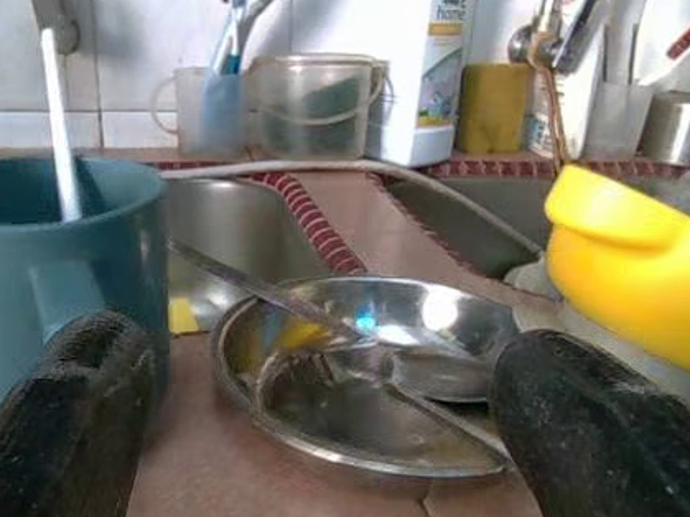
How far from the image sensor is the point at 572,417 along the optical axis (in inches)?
3.24

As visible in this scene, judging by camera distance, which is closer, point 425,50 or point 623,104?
point 425,50

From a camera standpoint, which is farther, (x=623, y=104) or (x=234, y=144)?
(x=623, y=104)

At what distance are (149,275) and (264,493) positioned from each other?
8.3cm

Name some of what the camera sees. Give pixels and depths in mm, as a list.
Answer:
- mug (30, 288): 168 mm

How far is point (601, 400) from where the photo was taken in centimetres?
7.9

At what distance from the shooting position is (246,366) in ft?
0.881

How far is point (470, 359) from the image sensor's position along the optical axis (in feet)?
0.975

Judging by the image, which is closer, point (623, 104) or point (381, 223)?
point (381, 223)

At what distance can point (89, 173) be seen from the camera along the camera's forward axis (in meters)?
0.241

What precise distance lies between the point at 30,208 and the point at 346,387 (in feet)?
0.466

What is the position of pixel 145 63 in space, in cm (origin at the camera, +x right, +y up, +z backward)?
(-19.8, 19.2, -64.6)

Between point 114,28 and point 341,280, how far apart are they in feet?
1.438

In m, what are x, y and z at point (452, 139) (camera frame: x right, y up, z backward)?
(0.104, 0.118, -0.681)

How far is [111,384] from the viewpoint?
78mm

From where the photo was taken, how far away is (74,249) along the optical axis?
17.1cm

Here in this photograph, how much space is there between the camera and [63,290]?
167 mm

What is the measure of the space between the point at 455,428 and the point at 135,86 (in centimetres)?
52.6
